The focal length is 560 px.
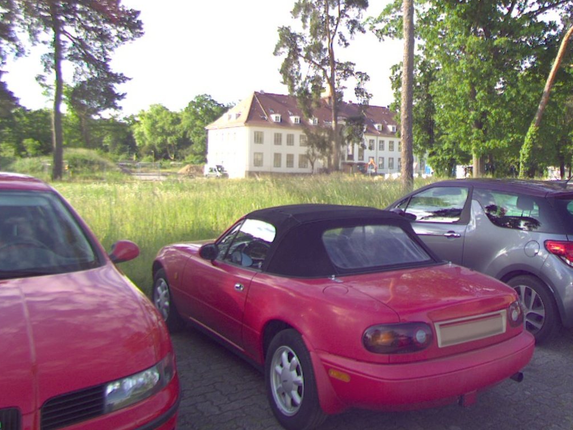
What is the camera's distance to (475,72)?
45052 mm

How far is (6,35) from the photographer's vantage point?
45.2 m

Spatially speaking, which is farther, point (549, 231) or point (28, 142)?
point (28, 142)

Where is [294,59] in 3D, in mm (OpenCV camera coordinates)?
(968, -14740, 55156)

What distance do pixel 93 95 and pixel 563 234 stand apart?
46623 millimetres

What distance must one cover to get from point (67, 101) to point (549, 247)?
45.4 meters

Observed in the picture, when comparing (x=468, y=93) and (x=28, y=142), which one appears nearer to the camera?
(x=468, y=93)

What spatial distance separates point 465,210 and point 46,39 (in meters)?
40.8

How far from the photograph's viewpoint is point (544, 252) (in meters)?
4.76

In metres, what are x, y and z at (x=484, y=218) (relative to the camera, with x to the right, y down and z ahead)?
(1.97, 0.04, 5.38)

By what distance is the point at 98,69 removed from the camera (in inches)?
1763

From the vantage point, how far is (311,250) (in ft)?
16.2

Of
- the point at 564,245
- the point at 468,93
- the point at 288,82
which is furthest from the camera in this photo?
the point at 288,82

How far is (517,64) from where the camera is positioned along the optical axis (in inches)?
1829

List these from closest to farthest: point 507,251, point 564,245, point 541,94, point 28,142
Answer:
point 564,245 < point 507,251 < point 541,94 < point 28,142

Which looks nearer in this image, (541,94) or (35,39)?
(541,94)

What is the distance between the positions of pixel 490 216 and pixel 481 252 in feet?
1.15

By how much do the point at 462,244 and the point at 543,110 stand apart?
129 ft

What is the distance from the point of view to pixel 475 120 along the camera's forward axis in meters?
43.6

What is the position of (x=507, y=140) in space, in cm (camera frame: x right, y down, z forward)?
(1733, -561, 4183)

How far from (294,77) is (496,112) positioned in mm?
22180

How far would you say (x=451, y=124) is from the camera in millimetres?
44218

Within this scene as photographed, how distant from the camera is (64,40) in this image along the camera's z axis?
41.1 m
